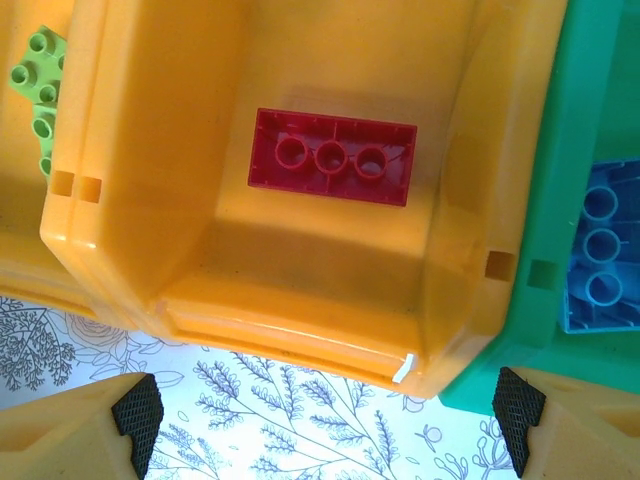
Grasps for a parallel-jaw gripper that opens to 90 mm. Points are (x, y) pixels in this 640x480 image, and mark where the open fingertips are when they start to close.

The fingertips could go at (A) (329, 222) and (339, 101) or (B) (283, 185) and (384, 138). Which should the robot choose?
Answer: A

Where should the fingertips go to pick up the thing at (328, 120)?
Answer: [[326, 224], [343, 99]]

